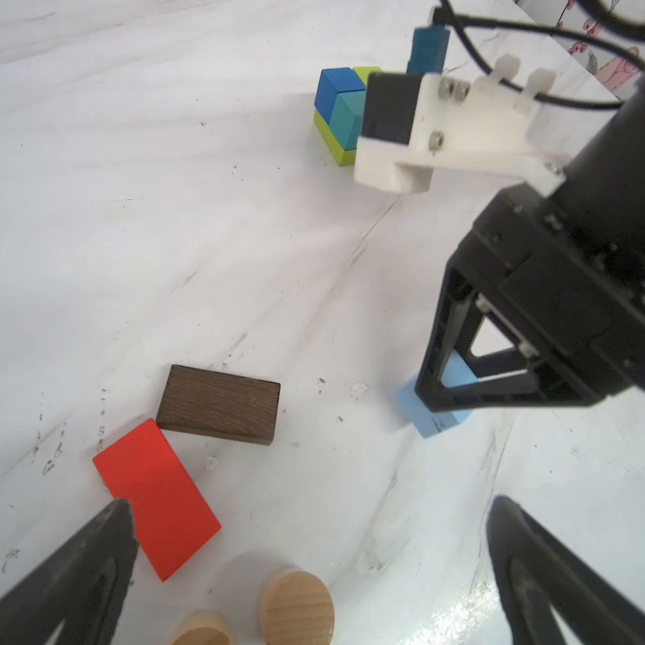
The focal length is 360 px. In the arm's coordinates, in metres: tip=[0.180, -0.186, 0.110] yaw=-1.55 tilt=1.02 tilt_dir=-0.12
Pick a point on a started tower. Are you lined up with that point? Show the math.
Started tower: at (341, 111)
Where the gripper would land, going straight down: (263, 534)
Gap right in the image ≈ 0.043 m
Gap up in the image ≈ 0.283 m
Image right, in the arm's axes = (cos(yaw), sin(yaw)) = (cos(-1.55), sin(-1.55)) = (0.021, -1.000)
Image up, in the arm's axes = (-sin(yaw), cos(yaw)) = (1.000, 0.021)
Move = gap right · image right + gap up · image up = 0.043 · (0.021, -1.000) + 0.283 · (1.000, 0.021) = (0.284, -0.037) m
Goal = tip + move = (0.180, -0.186) + (0.284, -0.037) = (0.464, -0.223) m
Length of the move = √(0.284² + (-0.037)²) = 0.286 m
Lined up (within 0.02 m)? 0.286 ≥ 0.02, so no
